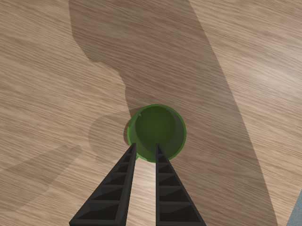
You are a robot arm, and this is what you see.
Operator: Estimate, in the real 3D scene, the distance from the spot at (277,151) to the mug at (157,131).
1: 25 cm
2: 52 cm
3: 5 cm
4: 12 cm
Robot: 1
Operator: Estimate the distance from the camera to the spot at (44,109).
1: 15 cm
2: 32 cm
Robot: 2
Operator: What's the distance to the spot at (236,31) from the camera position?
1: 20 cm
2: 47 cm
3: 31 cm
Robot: 3
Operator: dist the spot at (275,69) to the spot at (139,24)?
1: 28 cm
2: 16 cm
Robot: 1
